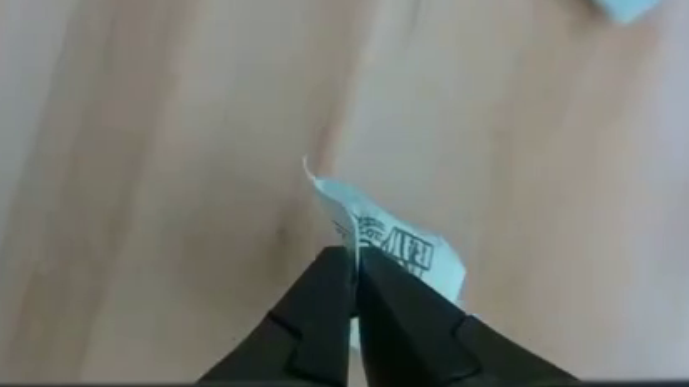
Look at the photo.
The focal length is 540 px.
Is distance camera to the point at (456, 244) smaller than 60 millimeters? No.
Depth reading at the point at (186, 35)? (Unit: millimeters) Estimated at 133 millimeters.
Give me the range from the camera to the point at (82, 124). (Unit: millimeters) Approximately 126 millimeters.
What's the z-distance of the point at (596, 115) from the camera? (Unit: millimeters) The point at (596, 115) sits about 158 millimeters away.
